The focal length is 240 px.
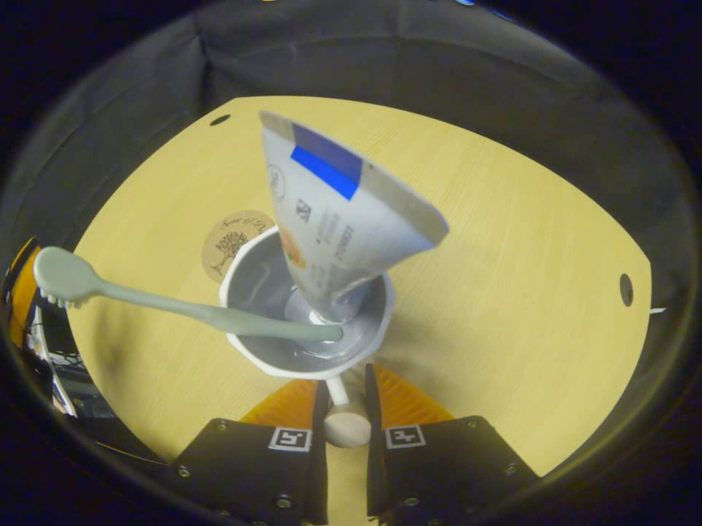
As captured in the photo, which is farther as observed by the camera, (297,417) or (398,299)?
(398,299)

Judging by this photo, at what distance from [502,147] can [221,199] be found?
1.396 feet

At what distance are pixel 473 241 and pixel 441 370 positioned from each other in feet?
0.459

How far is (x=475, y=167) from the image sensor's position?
253mm

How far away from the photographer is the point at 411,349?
17.4 cm

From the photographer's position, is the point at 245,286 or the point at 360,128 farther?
the point at 360,128

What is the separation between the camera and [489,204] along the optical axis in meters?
0.227

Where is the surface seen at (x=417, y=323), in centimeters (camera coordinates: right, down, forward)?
(5.5, 5.6, 18.3)

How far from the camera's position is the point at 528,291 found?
181mm

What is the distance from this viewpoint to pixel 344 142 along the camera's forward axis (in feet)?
0.943

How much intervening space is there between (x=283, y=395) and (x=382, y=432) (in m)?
0.058

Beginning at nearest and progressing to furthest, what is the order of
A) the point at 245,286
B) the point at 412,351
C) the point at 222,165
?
the point at 245,286
the point at 412,351
the point at 222,165

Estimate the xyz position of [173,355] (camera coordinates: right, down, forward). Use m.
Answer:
(-0.192, 0.112, 0.180)

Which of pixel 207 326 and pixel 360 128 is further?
pixel 360 128

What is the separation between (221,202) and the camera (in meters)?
0.258

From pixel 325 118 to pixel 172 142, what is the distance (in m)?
0.391

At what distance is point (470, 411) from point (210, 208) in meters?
0.379

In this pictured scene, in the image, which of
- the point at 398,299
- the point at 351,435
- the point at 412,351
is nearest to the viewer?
the point at 351,435

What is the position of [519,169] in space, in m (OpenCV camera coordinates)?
(0.246, -0.156, 0.250)

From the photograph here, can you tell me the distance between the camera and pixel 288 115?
340 millimetres

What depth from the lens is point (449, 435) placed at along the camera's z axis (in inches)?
2.33

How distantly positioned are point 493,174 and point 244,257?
30.8 cm

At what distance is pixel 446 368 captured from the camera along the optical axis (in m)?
0.163
